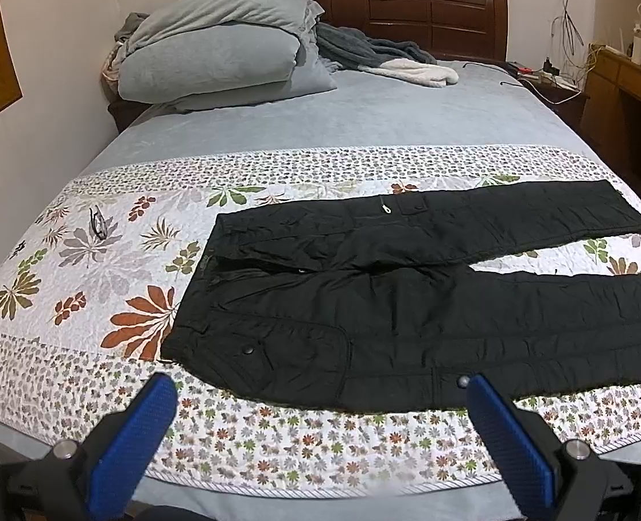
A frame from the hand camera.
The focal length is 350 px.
(1) distance from the floral quilt near (x=100, y=269) to the dark blanket near (x=377, y=51) in m?
Solution: 1.420 metres
(2) Not the pixel distance, the real one: how far is the spot at pixel (x=133, y=7) from the spot at pixel (x=393, y=47) in m?
Solution: 1.679 metres
(3) distance from the spot at pixel (x=323, y=381) to the spot at pixel (x=485, y=243) in m?
Solution: 0.369 metres
(4) I'm wondering how far the spot at pixel (x=220, y=337) is from the spot at pixel (x=244, y=280). Give it in m.
Solution: 0.105 metres
